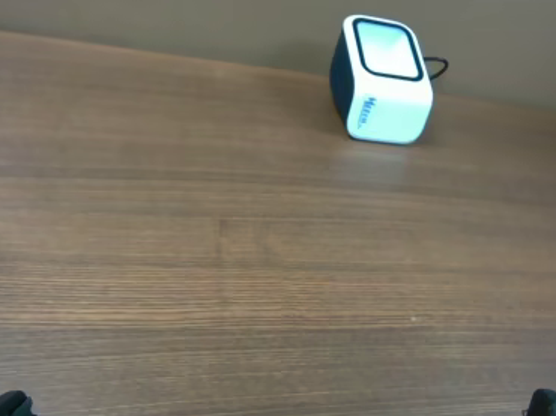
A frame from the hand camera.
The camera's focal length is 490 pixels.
The real width of the small white box-shaped scanner at <382, 92> is roughly 109 mm.
The depth at the small white box-shaped scanner at <382, 92> is 480 mm.
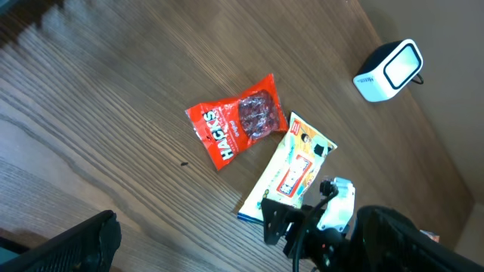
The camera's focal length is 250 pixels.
The depth at the small white box-shaped scanner at <392, 65> is 518 mm.
